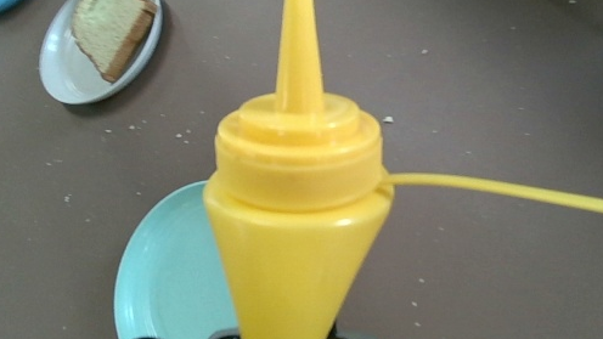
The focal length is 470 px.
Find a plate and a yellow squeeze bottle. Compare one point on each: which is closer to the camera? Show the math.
Plate: at (72, 79), depth ≈ 62.8 cm
Yellow squeeze bottle: at (296, 196), depth ≈ 9.8 cm
Compare the depths: 9.8 < 62.8
Closer to the camera: yellow squeeze bottle
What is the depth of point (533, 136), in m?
0.400
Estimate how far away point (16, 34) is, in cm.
72.8
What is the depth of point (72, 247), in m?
0.545
